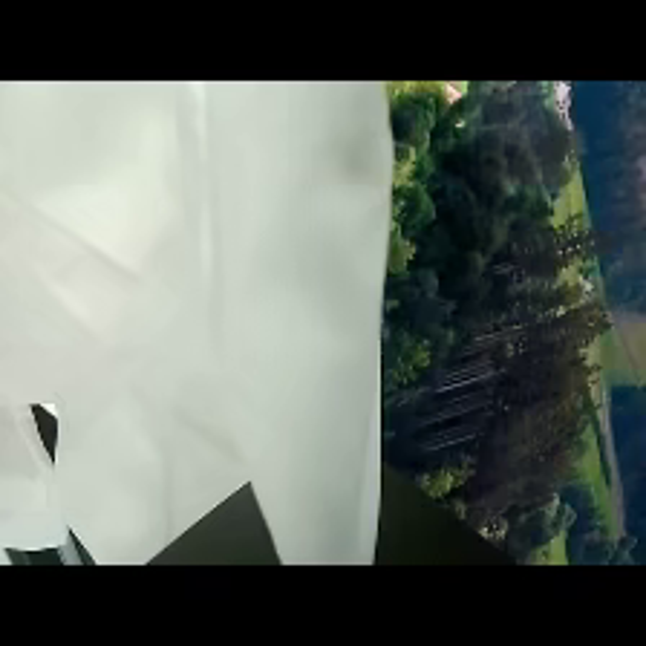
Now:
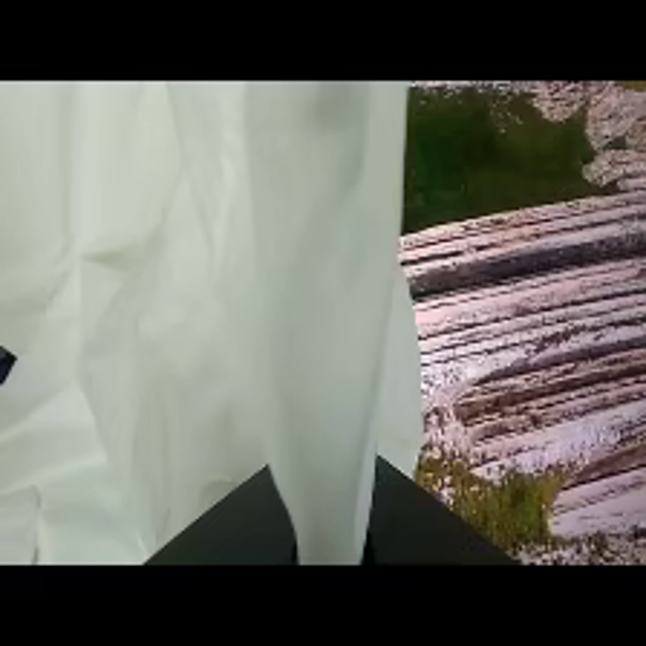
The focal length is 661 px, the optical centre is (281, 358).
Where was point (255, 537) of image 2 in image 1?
on the gripper
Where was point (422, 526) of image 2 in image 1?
on the gripper
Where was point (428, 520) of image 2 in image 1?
on the gripper
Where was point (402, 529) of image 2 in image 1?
on the gripper
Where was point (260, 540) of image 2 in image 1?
on the gripper
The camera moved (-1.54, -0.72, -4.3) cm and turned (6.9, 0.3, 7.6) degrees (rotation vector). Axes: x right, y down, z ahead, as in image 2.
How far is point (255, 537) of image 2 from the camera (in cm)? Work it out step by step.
Match in image 1: it moves with the camera, so can't triangulate
Estimated depth ~ 11.0 cm
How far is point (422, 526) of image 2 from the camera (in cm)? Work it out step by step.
Match in image 1: it moves with the camera, so can't triangulate
Estimated depth ~ 11.4 cm
